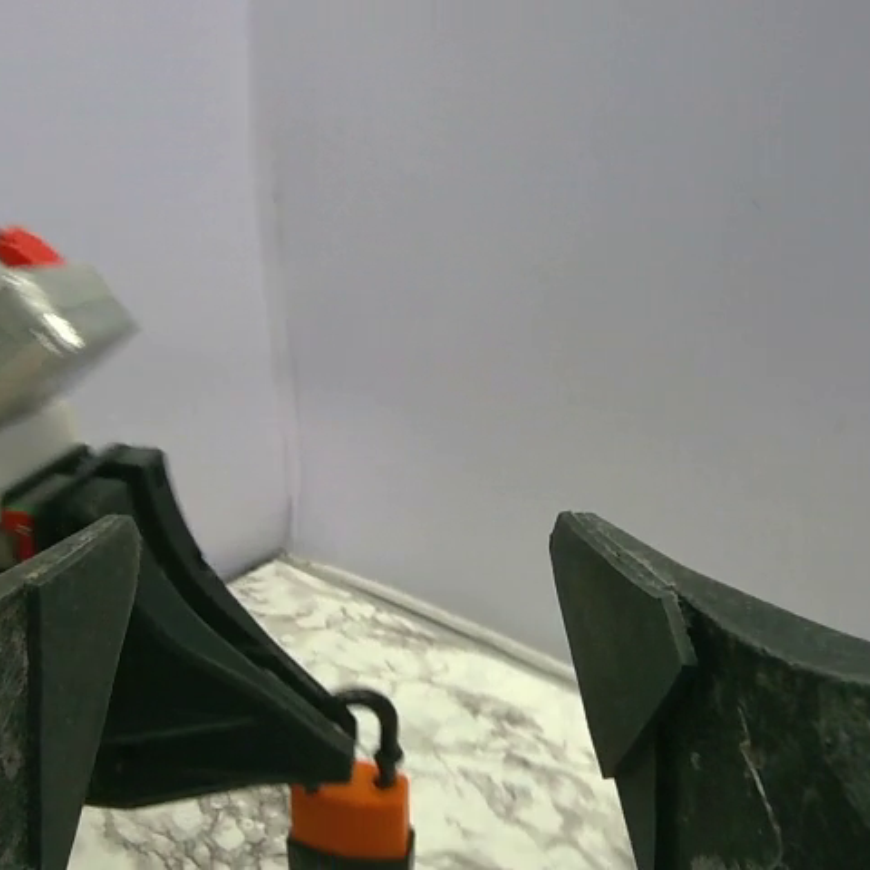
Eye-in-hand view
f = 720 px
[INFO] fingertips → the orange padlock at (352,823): 14.6 cm
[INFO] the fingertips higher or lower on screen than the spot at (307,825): higher
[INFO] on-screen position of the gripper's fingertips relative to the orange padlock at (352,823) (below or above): above
